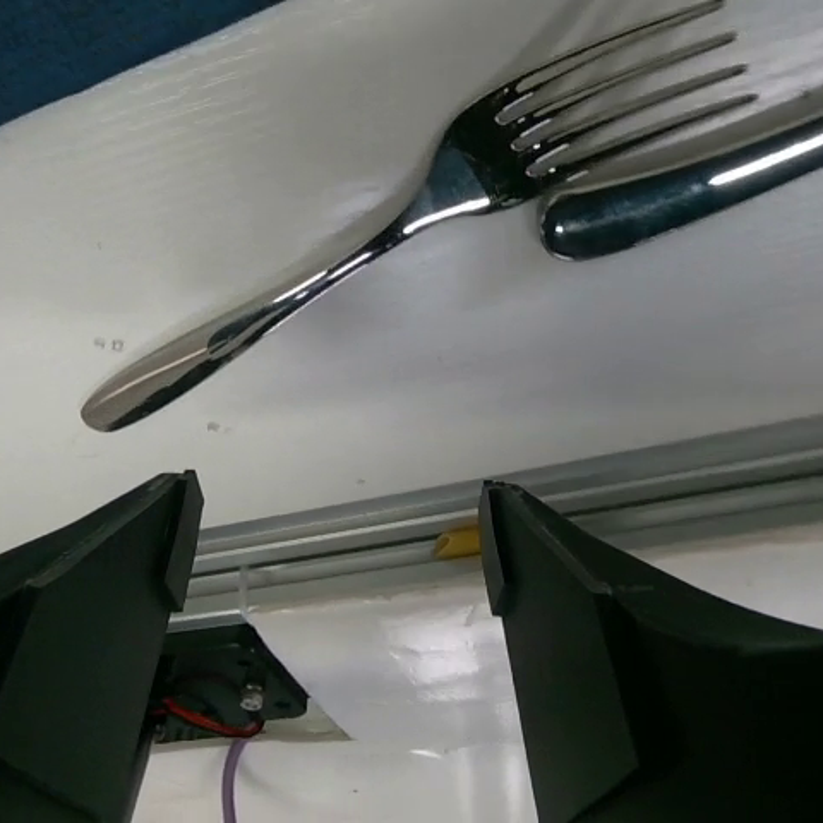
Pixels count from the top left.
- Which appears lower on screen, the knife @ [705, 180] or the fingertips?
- the fingertips
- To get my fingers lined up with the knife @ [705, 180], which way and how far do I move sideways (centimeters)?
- right 8.2 cm
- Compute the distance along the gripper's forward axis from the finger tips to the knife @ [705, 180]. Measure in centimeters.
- 5.3 cm
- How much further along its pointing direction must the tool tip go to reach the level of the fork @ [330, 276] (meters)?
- 0.055 m
